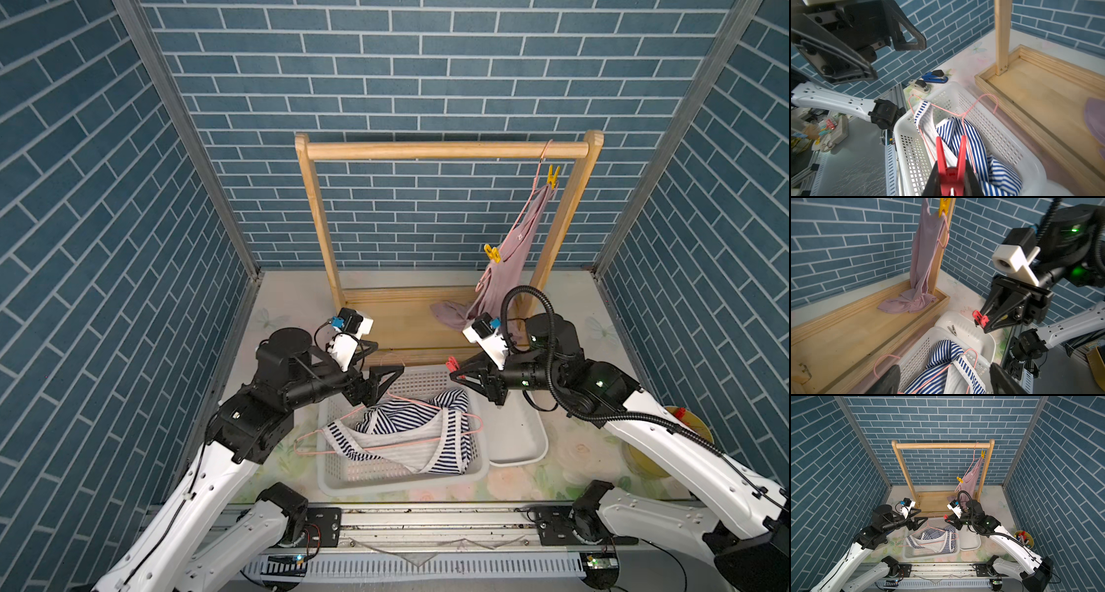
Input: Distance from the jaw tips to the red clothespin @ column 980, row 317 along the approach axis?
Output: 9.8 centimetres
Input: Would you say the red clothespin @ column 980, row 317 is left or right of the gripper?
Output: right
